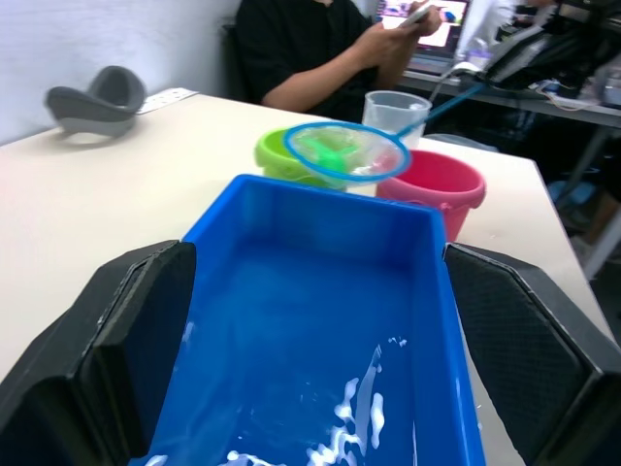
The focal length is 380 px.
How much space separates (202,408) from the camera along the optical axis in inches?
9.65

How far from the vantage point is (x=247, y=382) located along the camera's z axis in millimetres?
263

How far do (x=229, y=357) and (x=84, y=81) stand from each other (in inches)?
27.03

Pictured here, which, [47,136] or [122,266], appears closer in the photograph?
[122,266]

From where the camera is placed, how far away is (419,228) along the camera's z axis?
350 mm

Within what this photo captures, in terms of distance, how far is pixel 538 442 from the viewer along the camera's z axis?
64 mm

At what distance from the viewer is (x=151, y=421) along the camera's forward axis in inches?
2.76

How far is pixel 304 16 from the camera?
3.245ft

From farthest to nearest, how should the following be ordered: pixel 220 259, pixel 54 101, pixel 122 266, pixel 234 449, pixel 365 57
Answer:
pixel 365 57
pixel 54 101
pixel 220 259
pixel 234 449
pixel 122 266

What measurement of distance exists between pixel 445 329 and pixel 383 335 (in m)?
0.092

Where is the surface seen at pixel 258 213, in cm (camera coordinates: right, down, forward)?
(-4.7, -1.8, 37.6)

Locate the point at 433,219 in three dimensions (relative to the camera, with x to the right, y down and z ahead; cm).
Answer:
(11.1, -1.0, 33.5)

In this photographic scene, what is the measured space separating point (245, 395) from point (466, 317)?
0.665 feet

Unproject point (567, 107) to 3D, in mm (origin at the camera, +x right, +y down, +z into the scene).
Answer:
(741, -353, 1069)

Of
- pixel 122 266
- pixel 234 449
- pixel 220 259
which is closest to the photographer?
pixel 122 266

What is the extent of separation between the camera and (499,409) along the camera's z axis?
0.075 m

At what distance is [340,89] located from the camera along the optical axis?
0.997 meters

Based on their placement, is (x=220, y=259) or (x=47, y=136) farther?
(x=47, y=136)

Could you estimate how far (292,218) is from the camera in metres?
0.371

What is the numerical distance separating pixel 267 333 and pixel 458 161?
0.944 feet

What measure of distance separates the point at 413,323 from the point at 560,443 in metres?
0.252

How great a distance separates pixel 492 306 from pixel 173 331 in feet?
0.220

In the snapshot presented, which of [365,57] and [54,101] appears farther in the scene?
[365,57]
